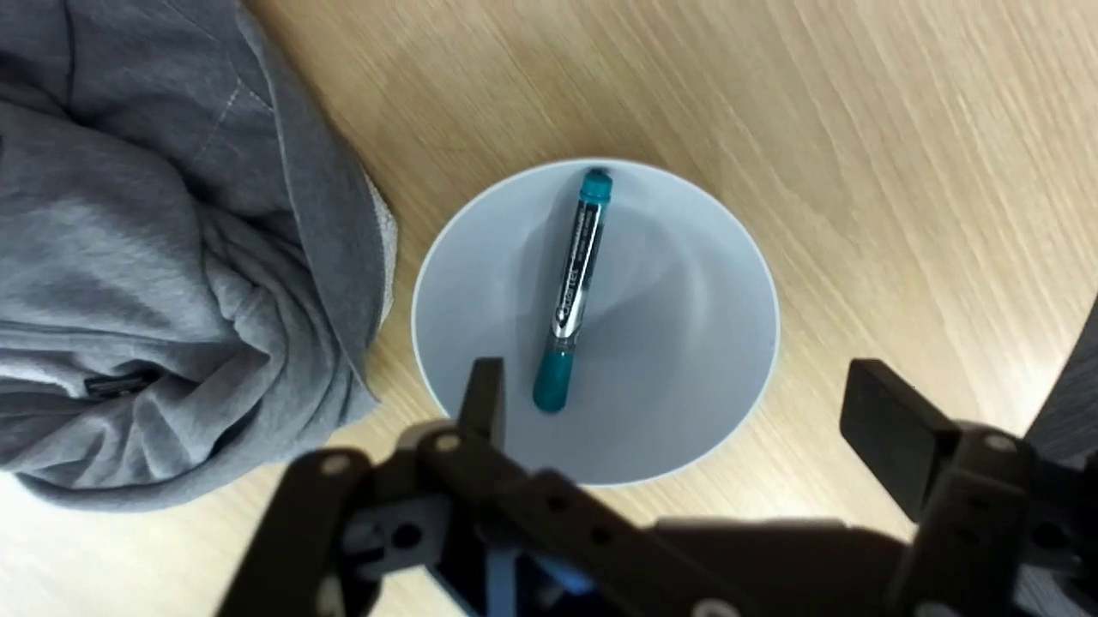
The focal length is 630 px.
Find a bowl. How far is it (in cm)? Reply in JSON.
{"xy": [713, 344], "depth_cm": 33.7}
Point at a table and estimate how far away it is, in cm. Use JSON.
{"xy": [901, 172], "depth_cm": 31.5}
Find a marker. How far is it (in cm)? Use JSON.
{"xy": [577, 284], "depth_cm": 32.4}
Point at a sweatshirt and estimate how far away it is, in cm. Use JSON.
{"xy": [215, 256], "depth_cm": 29.7}
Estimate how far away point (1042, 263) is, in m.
0.33
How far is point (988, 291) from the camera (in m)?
0.34
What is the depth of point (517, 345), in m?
0.35
